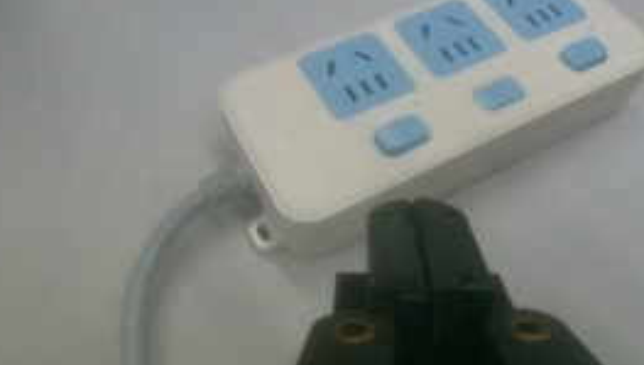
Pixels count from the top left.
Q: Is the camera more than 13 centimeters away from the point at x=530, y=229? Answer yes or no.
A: yes
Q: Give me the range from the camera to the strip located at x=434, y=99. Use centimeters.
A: 19.4
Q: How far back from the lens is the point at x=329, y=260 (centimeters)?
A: 19.3
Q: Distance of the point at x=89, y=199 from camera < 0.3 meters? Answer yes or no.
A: yes
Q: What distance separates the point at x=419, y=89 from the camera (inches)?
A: 7.7
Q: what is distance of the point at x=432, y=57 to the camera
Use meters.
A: 0.204
